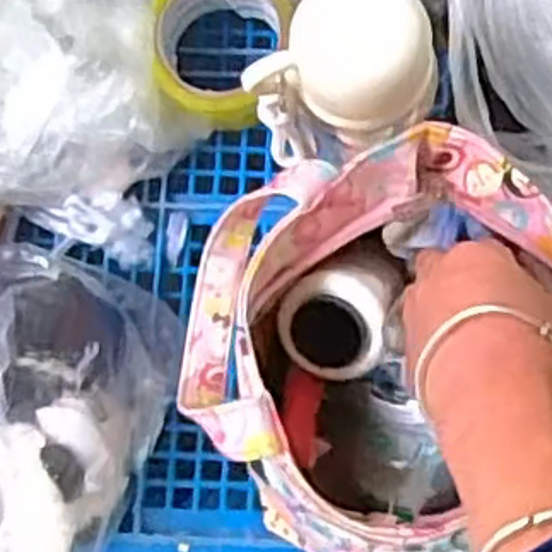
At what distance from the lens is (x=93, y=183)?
2.097 ft

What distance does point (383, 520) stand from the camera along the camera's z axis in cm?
44.9

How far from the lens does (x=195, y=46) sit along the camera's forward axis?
0.69 m

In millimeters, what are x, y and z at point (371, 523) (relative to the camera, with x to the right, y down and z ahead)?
(42, 105, 447)

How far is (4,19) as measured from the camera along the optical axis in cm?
58.4

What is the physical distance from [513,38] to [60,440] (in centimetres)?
33.9

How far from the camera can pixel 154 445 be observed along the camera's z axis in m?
0.65

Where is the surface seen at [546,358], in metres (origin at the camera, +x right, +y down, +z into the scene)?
(0.107, 0.032, 0.397)

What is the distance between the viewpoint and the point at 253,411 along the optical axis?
0.45 metres

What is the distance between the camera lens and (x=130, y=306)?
0.66 meters

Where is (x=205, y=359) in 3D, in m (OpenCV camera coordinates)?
(-0.038, 0.045, 0.568)

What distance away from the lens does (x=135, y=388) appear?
653 millimetres

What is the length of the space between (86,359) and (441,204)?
0.23m

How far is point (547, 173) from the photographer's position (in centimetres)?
57.0
